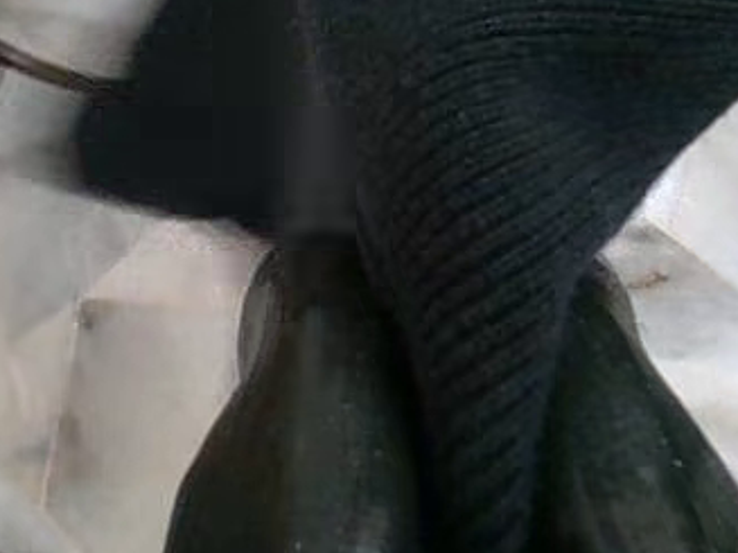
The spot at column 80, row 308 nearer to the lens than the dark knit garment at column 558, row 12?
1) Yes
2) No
2) No

